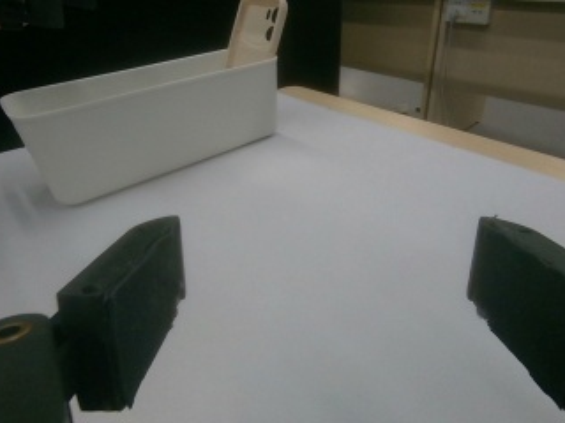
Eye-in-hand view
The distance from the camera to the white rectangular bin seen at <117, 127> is 36 centimetres.
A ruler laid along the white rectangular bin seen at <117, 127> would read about 25 centimetres.
